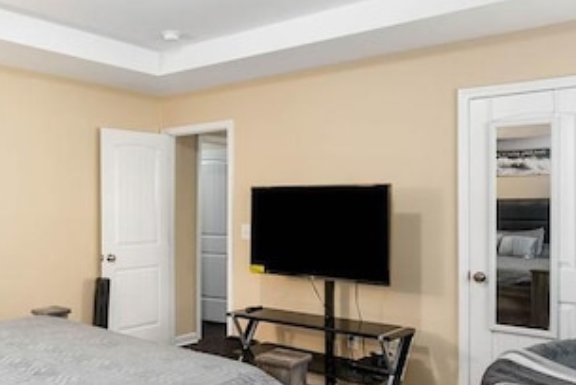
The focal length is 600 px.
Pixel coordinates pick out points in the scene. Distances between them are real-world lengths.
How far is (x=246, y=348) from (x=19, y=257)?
1.87m

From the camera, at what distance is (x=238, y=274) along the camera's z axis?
5092 millimetres

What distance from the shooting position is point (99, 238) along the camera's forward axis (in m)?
4.93

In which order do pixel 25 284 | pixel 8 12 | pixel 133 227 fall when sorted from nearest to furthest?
pixel 8 12 → pixel 25 284 → pixel 133 227

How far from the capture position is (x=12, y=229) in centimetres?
430

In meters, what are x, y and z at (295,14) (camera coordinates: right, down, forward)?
(0.03, -1.16, 3.99)

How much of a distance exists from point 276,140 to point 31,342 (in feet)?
9.32

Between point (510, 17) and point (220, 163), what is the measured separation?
4.11m

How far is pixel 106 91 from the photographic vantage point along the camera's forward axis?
5078 mm

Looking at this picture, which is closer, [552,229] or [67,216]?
[552,229]

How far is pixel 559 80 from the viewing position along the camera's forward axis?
3.77m

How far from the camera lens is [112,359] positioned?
217cm

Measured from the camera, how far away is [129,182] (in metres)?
5.15

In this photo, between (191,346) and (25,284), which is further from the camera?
(191,346)

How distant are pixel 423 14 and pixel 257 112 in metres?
1.76

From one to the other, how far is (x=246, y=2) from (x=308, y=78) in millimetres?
1106

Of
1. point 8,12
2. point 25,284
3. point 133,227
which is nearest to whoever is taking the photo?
point 8,12

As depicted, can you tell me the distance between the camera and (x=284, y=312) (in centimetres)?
451

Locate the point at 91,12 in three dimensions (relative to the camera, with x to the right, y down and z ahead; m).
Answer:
(-1.28, -1.16, 3.77)

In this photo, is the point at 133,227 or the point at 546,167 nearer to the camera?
the point at 546,167

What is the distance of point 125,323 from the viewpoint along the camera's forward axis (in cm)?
500

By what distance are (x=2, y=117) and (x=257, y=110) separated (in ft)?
6.61

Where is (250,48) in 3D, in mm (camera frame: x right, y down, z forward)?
(-288, -1014, 4263)
